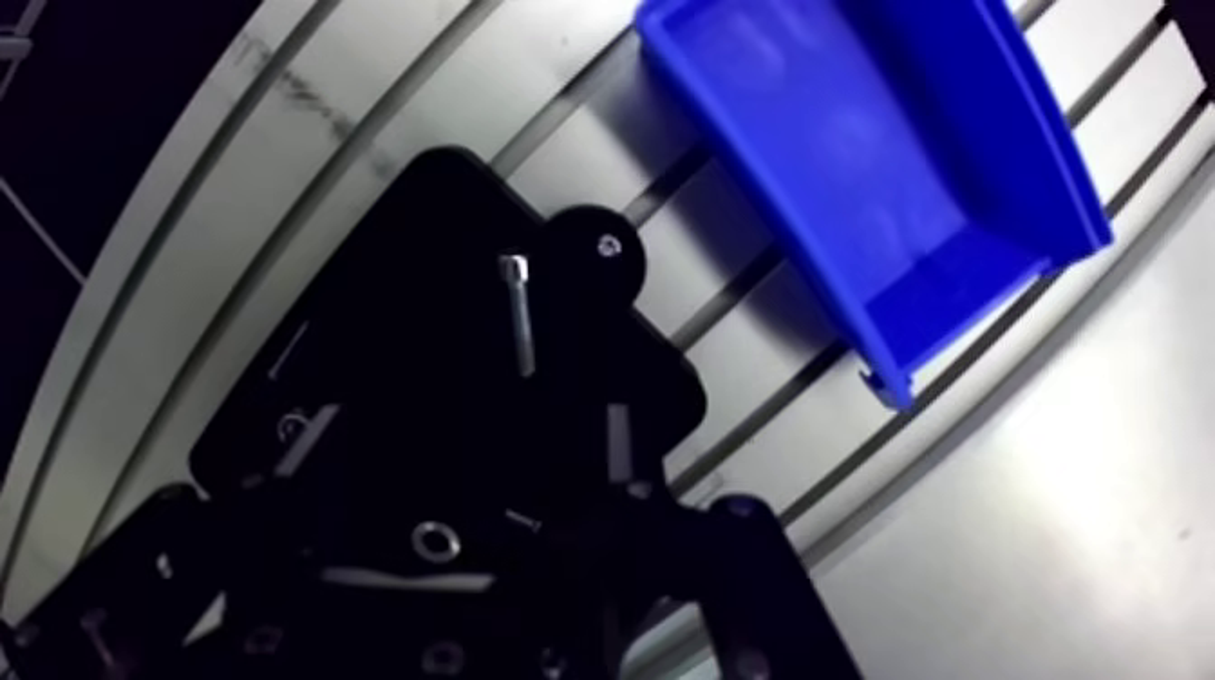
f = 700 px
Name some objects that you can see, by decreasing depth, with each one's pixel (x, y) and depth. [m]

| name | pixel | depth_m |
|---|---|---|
| metal bolt | [434, 541] | 0.304 |
| metal bolt | [514, 268] | 0.253 |
| blue plastic bin | [919, 165] | 0.253 |

